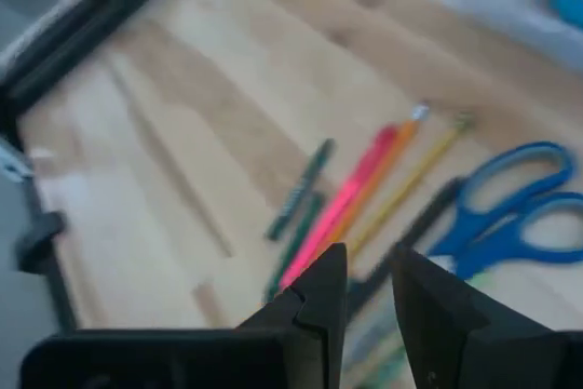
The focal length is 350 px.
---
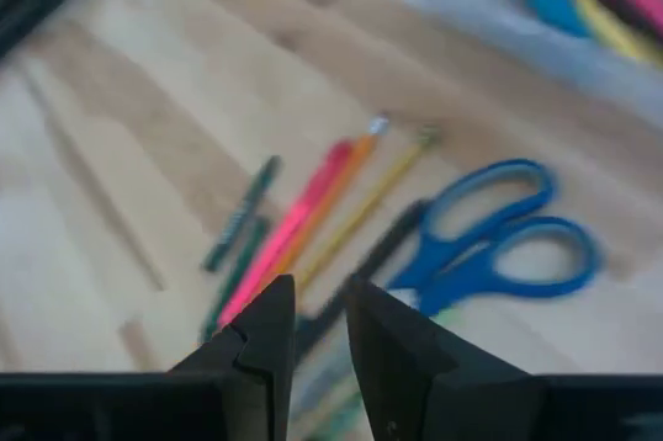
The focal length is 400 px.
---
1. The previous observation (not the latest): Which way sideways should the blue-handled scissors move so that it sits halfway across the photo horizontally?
left
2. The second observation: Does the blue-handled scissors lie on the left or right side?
right
